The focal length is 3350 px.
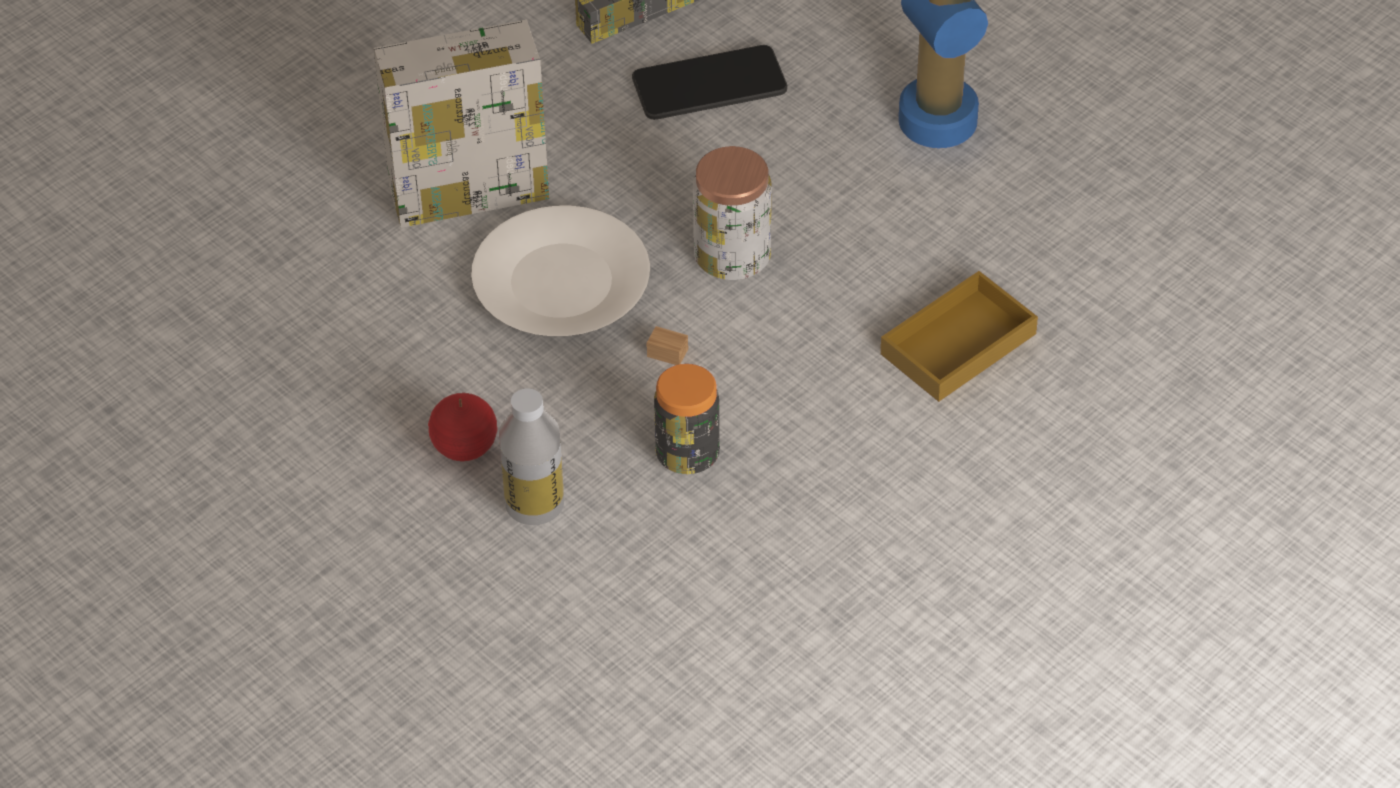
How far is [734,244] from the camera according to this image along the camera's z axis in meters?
3.39

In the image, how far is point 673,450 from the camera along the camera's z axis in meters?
3.24

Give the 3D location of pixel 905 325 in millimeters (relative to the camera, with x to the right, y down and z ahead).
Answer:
(206, -69, 3361)

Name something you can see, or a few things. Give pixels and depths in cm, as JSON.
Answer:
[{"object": "jar", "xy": [732, 213], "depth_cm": 335.6}, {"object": "plate", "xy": [560, 270], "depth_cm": 344.4}]

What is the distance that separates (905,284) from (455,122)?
0.49 meters

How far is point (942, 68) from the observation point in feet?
11.45

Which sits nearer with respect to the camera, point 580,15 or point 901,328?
point 901,328

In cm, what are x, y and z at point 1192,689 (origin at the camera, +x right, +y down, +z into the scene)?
(45.6, 27.3, 309.5)

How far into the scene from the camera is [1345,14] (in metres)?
3.69

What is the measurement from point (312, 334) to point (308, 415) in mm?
108

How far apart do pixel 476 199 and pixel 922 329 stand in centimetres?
48.9

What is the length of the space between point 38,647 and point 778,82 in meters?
1.03

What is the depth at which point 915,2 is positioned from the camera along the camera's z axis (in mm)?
3452

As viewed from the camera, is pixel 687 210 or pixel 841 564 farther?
pixel 687 210

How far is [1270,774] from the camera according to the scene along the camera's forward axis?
9.947 ft

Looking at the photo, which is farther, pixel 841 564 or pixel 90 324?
pixel 90 324

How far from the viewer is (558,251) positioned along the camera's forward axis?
346.2 cm

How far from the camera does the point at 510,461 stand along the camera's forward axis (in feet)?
10.39
